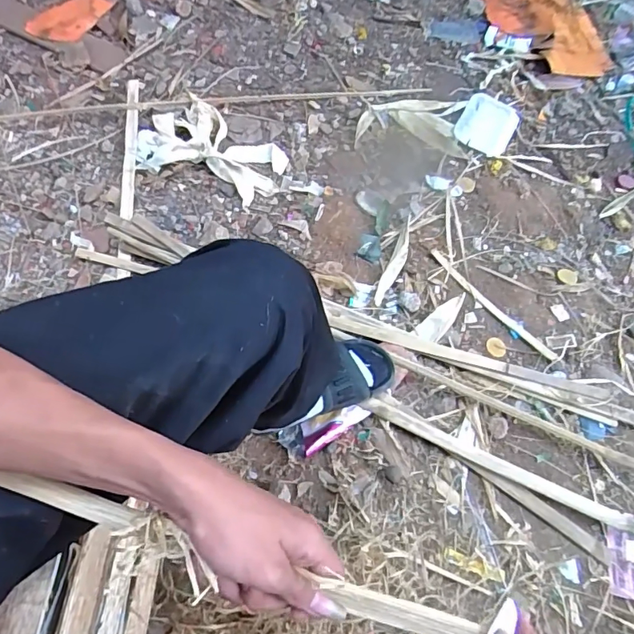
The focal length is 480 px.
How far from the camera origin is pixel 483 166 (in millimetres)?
1034

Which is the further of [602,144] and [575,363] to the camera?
[602,144]

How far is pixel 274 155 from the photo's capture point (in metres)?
1.02

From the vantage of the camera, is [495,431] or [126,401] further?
[495,431]

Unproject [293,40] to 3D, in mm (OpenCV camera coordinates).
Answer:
(-58, -675, 1171)

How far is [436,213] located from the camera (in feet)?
3.21

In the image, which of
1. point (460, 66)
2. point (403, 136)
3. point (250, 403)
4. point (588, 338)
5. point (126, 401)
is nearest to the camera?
point (126, 401)

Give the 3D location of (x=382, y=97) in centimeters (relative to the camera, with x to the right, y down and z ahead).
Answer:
(15.2, -51.2, 111.7)

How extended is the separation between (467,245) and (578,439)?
1.335 ft

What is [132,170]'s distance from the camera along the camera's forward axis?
975 mm

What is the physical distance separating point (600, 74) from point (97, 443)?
4.519 feet

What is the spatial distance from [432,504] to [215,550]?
54.1 cm

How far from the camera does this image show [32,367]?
318mm

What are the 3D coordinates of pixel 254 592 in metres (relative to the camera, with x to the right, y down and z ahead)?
(-0.041, 0.181, 0.315)

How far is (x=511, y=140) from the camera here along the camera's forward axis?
3.472 ft

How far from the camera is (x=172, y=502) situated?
0.972 ft

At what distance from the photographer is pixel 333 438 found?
0.76m

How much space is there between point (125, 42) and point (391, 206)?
0.75 meters

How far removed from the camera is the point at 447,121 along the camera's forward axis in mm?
1087

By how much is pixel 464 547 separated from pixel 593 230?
682mm

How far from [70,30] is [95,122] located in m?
0.28

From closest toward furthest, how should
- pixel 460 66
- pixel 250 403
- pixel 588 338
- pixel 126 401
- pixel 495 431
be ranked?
pixel 126 401, pixel 250 403, pixel 495 431, pixel 588 338, pixel 460 66

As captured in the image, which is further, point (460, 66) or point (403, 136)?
point (460, 66)
